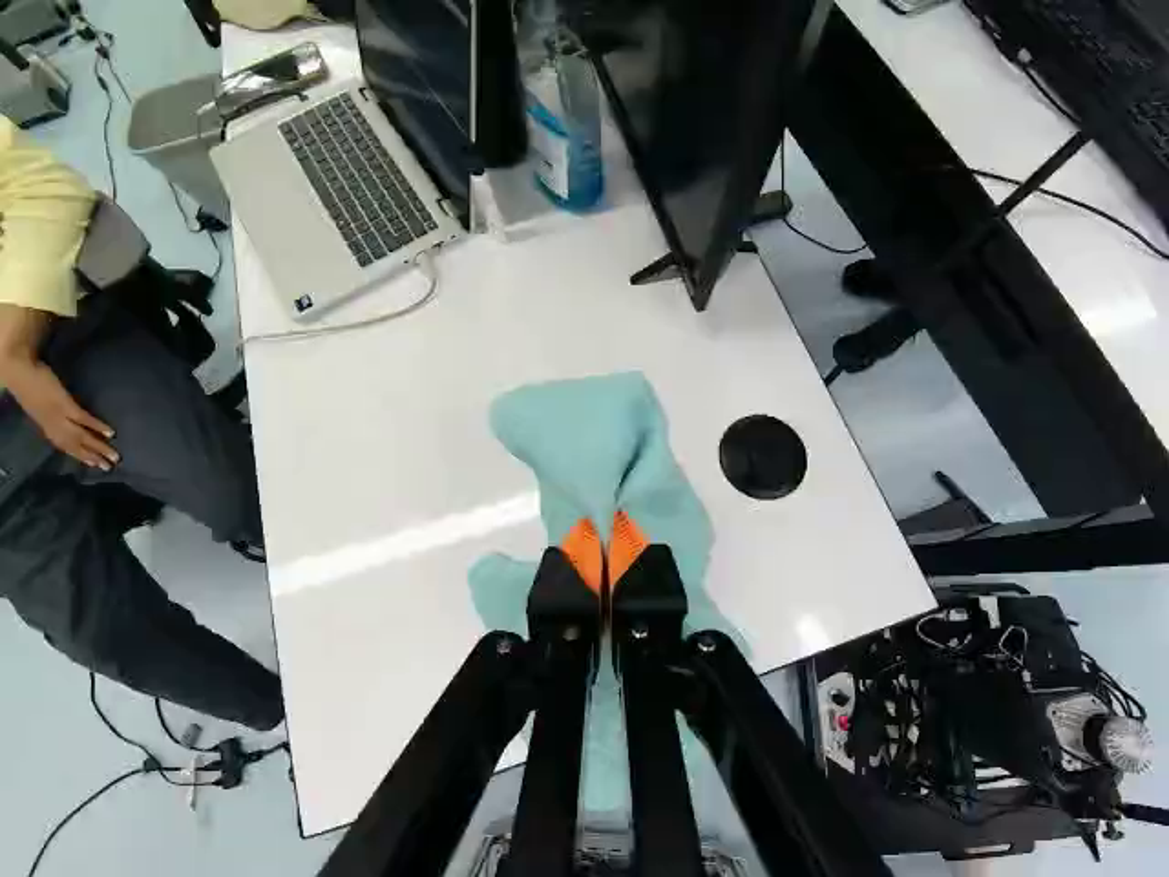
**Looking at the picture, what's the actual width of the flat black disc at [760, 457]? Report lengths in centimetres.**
9.0 centimetres.

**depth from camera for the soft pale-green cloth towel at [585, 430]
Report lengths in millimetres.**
206 millimetres.

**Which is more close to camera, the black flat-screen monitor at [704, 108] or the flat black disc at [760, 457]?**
The black flat-screen monitor.

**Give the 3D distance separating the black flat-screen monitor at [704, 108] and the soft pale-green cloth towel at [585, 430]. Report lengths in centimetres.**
28.2 centimetres.

